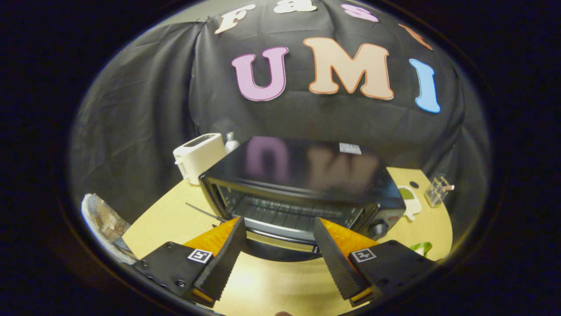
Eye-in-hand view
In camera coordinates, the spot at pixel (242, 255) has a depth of 24.7 centimetres.
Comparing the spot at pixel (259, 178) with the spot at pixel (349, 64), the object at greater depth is the spot at pixel (349, 64).
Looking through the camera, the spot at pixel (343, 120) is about 54.3 centimetres away.
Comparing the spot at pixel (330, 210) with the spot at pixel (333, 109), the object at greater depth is the spot at pixel (333, 109).
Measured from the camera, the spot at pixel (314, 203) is 17.5 centimetres away.
